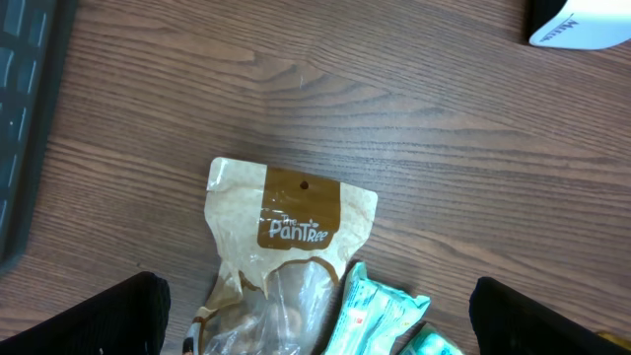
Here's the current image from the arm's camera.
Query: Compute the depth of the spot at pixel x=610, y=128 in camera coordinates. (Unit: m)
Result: The camera is 0.319 metres from the spot at pixel x=610, y=128.
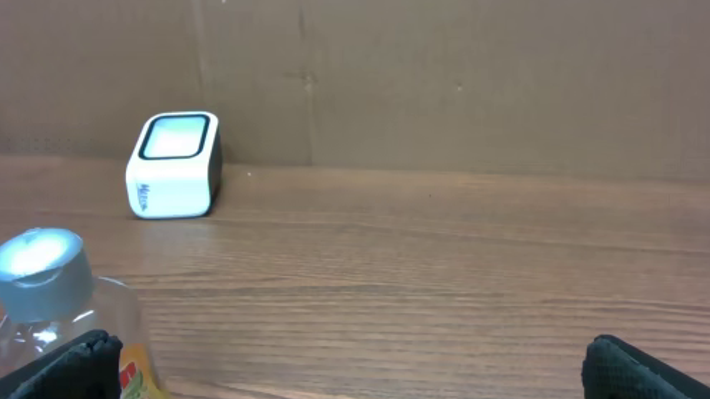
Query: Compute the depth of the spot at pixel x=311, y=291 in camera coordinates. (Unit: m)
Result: The camera is 0.408 metres from the spot at pixel x=311, y=291.
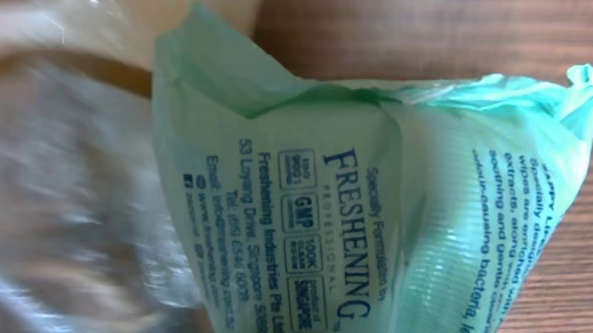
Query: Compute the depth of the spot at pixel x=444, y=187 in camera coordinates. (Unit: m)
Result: The camera is 0.071 metres from the spot at pixel x=444, y=187.
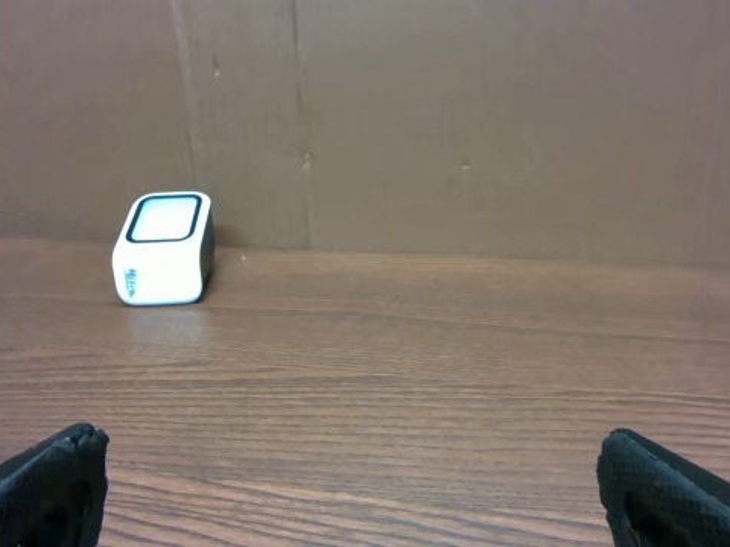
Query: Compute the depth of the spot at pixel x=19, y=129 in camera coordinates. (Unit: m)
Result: The camera is 0.651 metres from the spot at pixel x=19, y=129.
